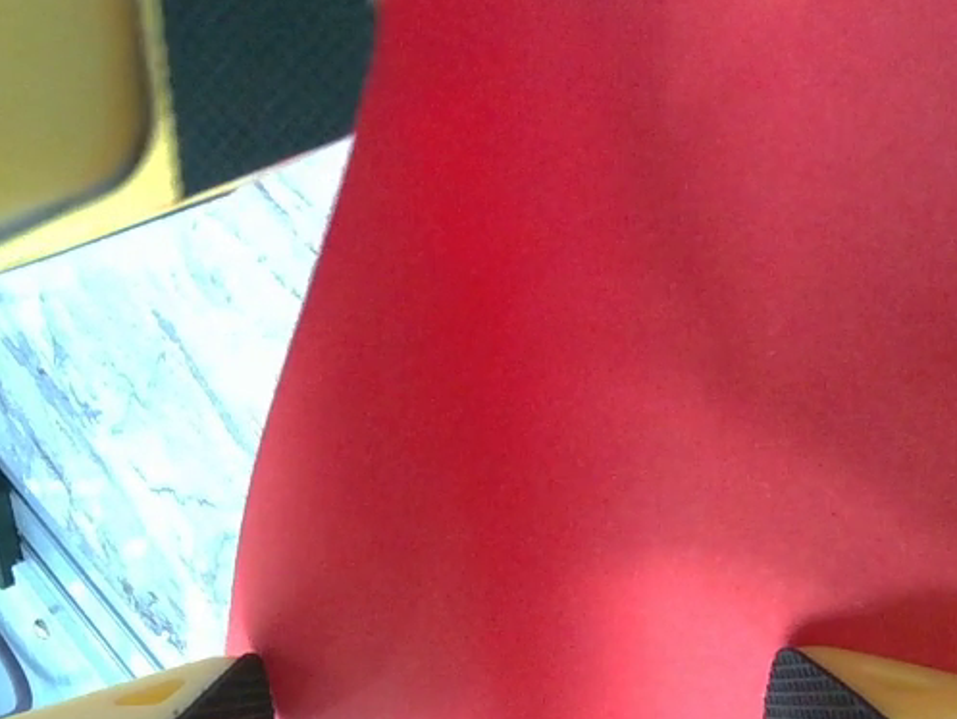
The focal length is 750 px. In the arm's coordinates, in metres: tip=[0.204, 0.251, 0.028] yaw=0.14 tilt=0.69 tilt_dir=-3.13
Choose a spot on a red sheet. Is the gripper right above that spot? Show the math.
Red sheet: pixel (711, 349)
Where the gripper would land: (601, 617)
Error right in the image ~ 0.013 m
Error up in the image ~ 0.041 m
Image right, in the arm's axes = (cos(yaw), sin(yaw)) = (cos(0.14), sin(0.14)) = (0.990, 0.140)
Image up, in the arm's axes = (-sin(yaw), cos(yaw)) = (-0.140, 0.990)
Move = error right * image right + error up * image up = 0.013 * (0.990, 0.140) + 0.041 * (-0.140, 0.990) = (0.007, 0.042) m
Goal = tip + move = (0.204, 0.251) + (0.007, 0.042) = (0.211, 0.293) m
Distance to move = sqrt(0.007**2 + 0.042**2) = 0.043 m
Lined up (within 0.02 m)? 0.043 >= 0.02, so no
